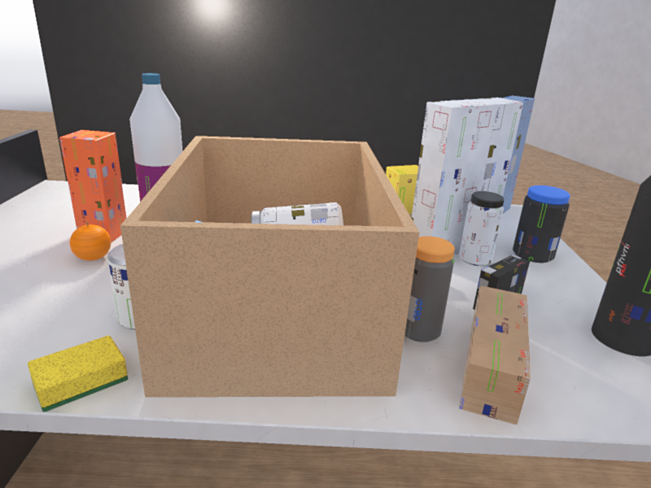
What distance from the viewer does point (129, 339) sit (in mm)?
662

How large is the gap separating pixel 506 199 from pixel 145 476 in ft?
3.708

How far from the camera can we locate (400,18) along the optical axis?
46.91 inches

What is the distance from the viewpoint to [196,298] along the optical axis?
511 mm

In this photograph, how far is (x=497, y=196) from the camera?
2.909 ft

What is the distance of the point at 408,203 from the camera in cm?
104.7

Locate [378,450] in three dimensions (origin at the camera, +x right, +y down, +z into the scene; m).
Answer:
(0.145, 0.562, 1.304)

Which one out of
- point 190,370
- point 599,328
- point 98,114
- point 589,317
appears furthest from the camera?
point 98,114

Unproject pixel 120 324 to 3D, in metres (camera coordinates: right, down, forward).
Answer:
(-0.295, 0.115, 0.686)

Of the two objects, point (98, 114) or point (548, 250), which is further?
point (98, 114)

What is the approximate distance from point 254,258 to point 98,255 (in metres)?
0.482

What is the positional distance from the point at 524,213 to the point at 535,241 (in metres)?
0.058

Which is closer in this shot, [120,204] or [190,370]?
[190,370]

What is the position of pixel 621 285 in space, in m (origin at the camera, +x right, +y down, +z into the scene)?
(0.414, 0.059, 0.669)

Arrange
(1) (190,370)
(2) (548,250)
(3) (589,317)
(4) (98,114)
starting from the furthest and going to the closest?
(4) (98,114) > (2) (548,250) > (3) (589,317) > (1) (190,370)

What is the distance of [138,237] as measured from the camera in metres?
0.477

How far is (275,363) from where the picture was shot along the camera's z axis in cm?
55.4

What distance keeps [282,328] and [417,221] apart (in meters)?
0.466

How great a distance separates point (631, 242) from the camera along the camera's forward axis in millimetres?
650

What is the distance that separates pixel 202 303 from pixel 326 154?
42.2 cm

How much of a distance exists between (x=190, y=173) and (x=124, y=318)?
0.232 m

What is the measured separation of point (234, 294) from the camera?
1.680 ft

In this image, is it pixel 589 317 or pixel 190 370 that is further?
pixel 589 317
